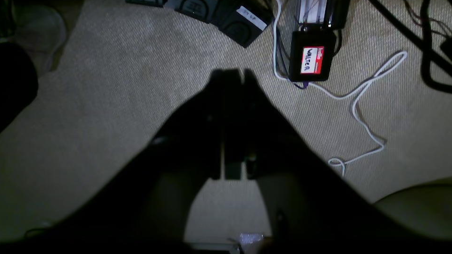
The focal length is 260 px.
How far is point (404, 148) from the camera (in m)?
1.014
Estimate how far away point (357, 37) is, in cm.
76.5
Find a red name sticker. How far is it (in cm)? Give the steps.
Pixel: (312, 60)
Edges: (310, 74), (314, 46)
Apparent span = sqrt((314 - 310)^2 + (74 - 46)^2) = 28 px
Physical span ≈ 7.8 cm
Depth = focal length * physical span / apparent span = 260 * 7.8 / 28 = 72.4 cm
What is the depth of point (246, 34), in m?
0.667
